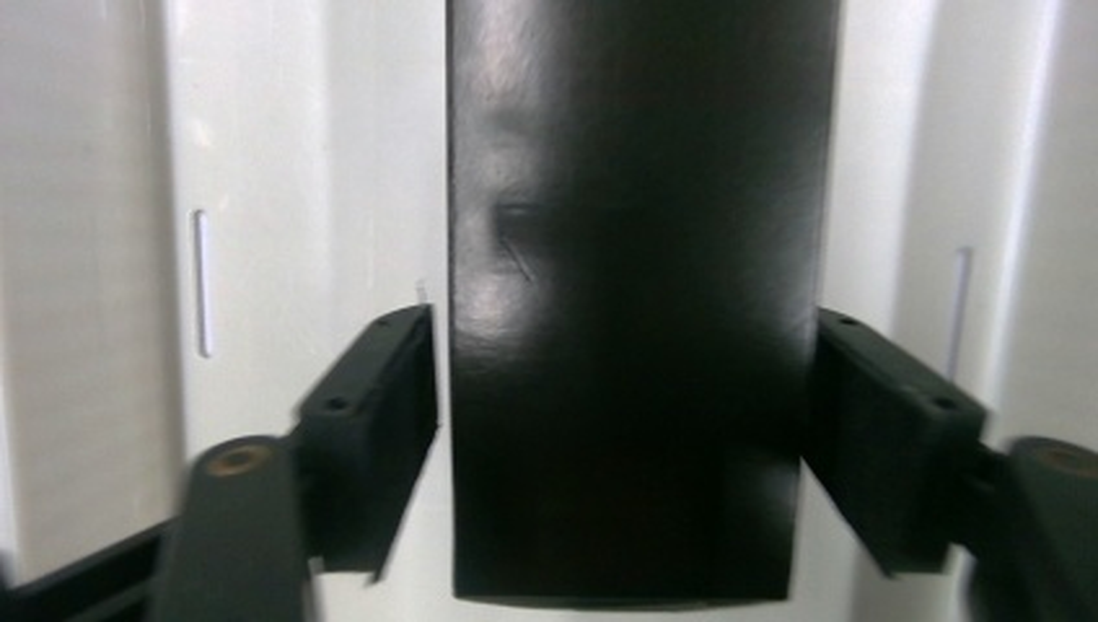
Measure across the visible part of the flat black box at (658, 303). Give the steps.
True size ≈ 4.8 cm
Edge pixels: (451, 303), (814, 303)
Size in the image = 814 - 451 = 363 px
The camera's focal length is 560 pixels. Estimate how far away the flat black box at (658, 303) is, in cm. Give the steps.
Depth = focal length * true size / size in the image = 560 * 4.8 / 363 = 7.4 cm
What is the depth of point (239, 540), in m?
0.054
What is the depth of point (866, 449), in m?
0.077
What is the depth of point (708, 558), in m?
0.080
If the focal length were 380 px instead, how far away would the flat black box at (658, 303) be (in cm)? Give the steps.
Depth = focal length * true size / size in the image = 380 * 4.8 / 363 = 5.0 cm
